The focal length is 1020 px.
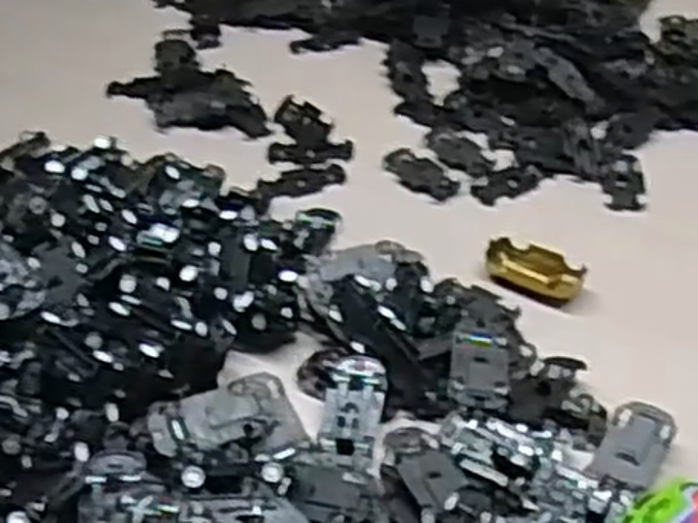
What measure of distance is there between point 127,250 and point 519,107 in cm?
34.2

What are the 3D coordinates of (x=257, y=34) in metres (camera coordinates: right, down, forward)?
(-0.084, -0.209, 0.933)

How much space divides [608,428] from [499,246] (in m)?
0.153

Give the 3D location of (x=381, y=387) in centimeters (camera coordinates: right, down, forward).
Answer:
(1.8, 6.9, 55.9)

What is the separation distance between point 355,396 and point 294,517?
0.275 feet

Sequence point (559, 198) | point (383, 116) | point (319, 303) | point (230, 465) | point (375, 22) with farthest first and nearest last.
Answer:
1. point (375, 22)
2. point (383, 116)
3. point (559, 198)
4. point (319, 303)
5. point (230, 465)

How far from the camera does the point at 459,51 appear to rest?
860 mm

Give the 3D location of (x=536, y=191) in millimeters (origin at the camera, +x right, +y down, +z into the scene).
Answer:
(132, -49, 713)

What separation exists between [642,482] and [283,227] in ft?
0.956

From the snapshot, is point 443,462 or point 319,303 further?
point 319,303

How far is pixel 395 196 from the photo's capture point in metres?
0.716

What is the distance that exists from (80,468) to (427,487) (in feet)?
0.542

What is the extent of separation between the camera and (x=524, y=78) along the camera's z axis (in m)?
0.782

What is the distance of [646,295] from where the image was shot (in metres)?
0.625

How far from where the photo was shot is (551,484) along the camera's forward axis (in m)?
0.496

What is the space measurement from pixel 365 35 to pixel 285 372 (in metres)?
0.411

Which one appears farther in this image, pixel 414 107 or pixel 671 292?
pixel 414 107

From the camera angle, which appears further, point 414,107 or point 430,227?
point 414,107

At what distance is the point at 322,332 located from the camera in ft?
2.020

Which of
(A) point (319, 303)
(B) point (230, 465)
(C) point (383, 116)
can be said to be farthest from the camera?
(C) point (383, 116)

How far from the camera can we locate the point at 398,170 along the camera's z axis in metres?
0.735

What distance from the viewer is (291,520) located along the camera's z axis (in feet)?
1.609

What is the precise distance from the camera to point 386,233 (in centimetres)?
68.6
